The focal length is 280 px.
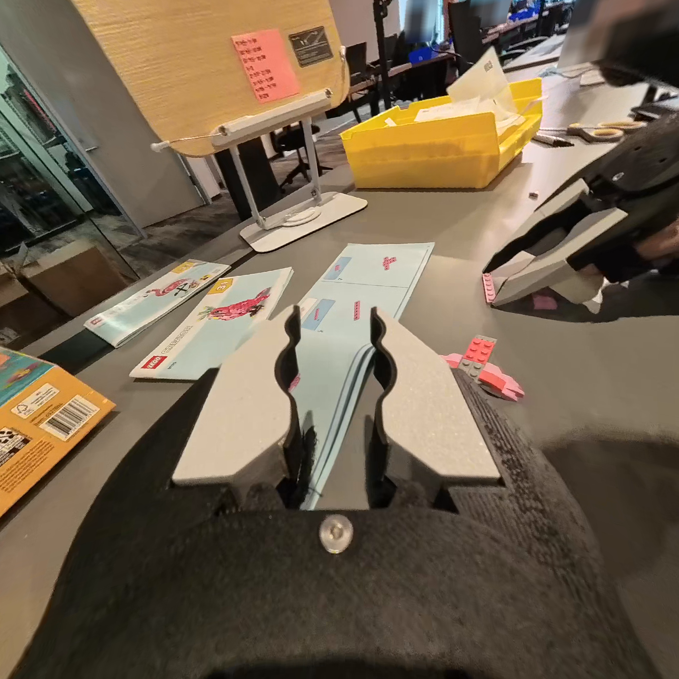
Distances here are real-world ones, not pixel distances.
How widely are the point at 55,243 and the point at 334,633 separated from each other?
6.42 metres

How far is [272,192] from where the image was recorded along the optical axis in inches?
111.86

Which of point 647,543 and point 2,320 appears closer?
point 647,543

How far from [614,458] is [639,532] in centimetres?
3.6

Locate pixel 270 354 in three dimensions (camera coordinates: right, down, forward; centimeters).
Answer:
(-2.4, 0.5, 9.9)

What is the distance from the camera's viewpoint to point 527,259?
0.30m

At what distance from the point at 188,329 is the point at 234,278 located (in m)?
0.11

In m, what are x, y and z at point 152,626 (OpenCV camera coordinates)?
(-0.026, 0.041, 0.040)

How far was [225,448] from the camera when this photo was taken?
6.9 centimetres

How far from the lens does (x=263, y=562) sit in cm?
4.7

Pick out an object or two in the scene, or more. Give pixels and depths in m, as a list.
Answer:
- yellow bin (441, 147): 0.451 m
- open instruction booklet (367, 283): 0.340 m

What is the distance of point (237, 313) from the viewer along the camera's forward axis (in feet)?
1.17

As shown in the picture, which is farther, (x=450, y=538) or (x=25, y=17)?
(x=25, y=17)

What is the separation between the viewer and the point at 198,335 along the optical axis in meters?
0.34

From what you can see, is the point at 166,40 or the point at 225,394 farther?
the point at 166,40

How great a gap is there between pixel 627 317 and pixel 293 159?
503.2 centimetres

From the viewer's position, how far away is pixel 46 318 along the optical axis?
7.392 ft

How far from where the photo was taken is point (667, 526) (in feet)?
0.44
